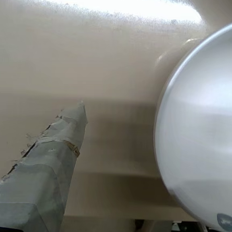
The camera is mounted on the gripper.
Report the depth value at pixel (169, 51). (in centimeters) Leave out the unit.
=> 17.4
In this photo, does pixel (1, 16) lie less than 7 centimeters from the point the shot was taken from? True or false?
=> False
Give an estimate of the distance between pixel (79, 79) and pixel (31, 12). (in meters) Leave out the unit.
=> 0.049
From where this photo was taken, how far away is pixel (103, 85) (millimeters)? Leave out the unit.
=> 182
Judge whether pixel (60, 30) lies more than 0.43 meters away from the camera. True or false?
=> False
